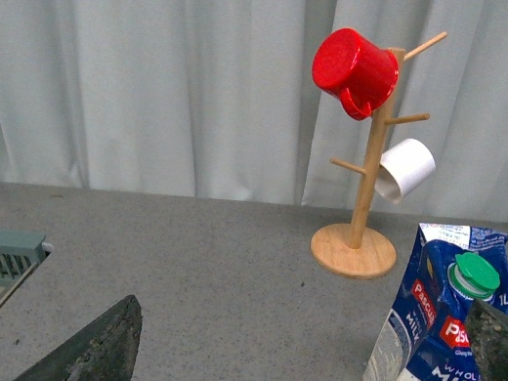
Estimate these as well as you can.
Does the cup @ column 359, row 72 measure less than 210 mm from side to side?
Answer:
yes
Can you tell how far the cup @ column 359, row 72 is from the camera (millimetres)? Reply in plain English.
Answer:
It's about 399 mm away.
